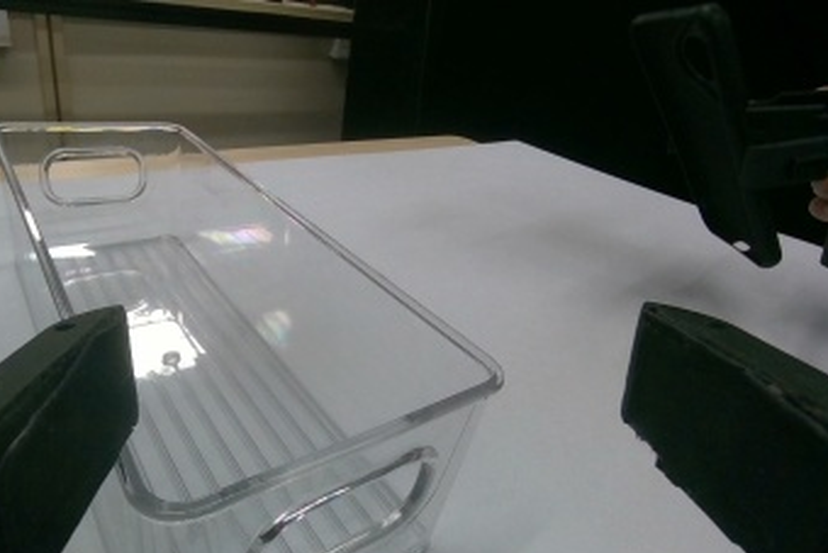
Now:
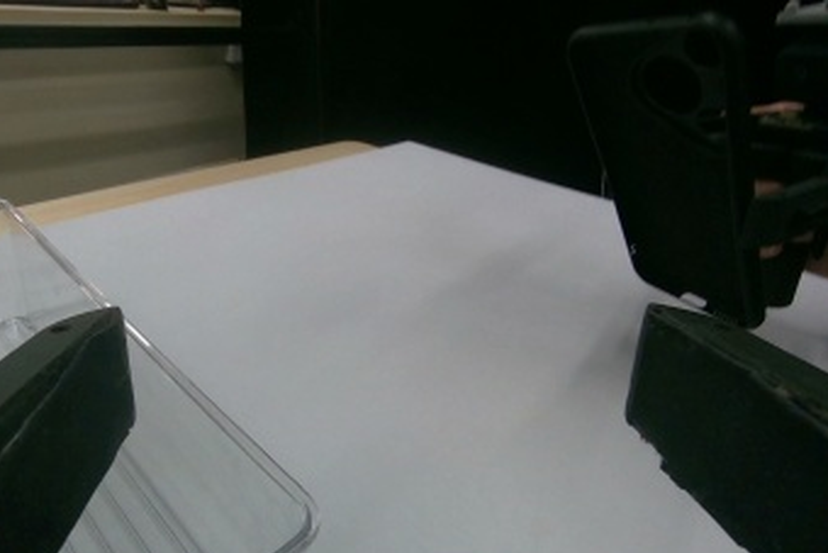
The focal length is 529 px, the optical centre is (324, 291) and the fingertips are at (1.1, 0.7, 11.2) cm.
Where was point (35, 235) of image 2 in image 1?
[213, 155]
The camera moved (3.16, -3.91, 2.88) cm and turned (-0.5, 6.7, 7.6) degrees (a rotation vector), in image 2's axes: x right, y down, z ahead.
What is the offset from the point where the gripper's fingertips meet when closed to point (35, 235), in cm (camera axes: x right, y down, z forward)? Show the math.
In image 1: (213, 155)
Lens distortion: small
Without the rotation = (213, 155) rotated by (0.5, -6.7, -7.6) degrees = (128, 166)
Disparity in x = 128 - 35 = 93 px
Pixels from centre = 128 - 324 = -196 px
Depth = (focal length * move right - pixels from centre * move ahead) / disparity = (529 * 3.16 - (-196) * 2.88) / 93 = (1671.64 - (-564.48)) / 93 = 2236.12 / 93 = 24.0 cm
Right of the camera ≈ -13.3 cm
Down from the camera ≈ -2.6 cm
From the fingertips = (right, down, depth) - fingertips = (-13.3, -2.6, 24.0) - (1.1, 0.7, 11.2) = (-14.4, -3.3, 12.8) cm
Between the fingers? no
